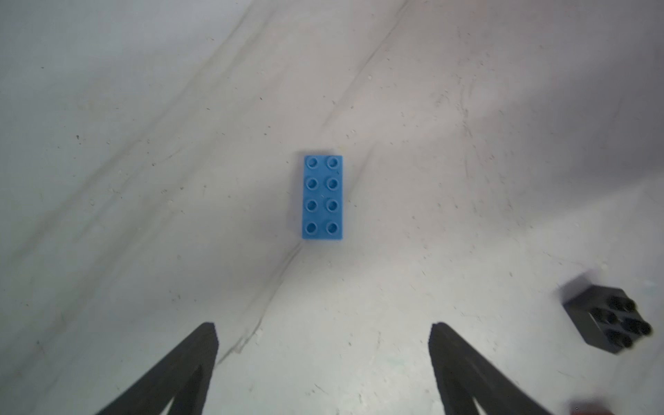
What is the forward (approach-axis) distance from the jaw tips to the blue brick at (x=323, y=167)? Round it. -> 5 in
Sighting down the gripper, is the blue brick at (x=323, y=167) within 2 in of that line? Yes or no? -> yes
